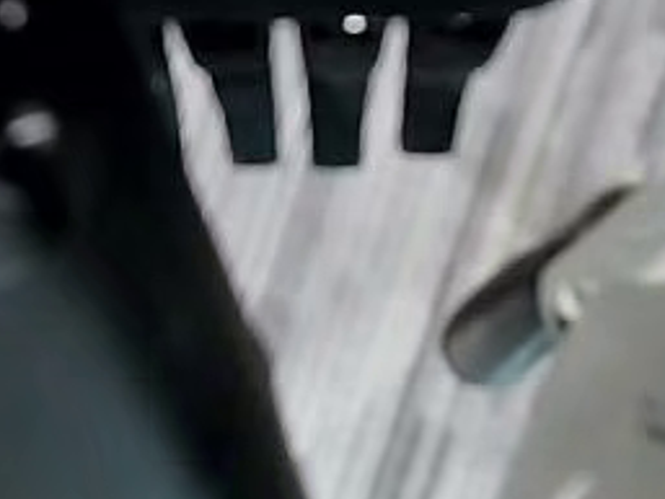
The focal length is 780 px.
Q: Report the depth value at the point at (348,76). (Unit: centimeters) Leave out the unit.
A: 11.8
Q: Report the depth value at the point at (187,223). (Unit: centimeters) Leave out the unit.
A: 6.8
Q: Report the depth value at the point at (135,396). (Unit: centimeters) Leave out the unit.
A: 6.6
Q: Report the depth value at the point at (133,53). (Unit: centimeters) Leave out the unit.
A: 6.2
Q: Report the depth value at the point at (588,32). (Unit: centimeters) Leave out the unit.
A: 58.4
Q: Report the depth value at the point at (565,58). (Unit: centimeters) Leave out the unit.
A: 58.8
